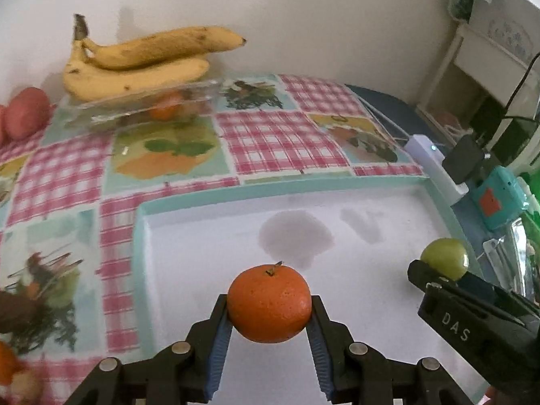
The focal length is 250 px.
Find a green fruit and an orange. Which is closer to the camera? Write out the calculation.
Green fruit: pixel (446, 255), depth: about 14.7 cm
Orange: pixel (269, 298), depth: about 9.4 cm
Depths: 9.4 < 14.7
Closer to the camera: orange
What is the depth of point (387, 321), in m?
0.168
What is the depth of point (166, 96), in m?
0.202
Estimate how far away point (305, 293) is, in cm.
10.1
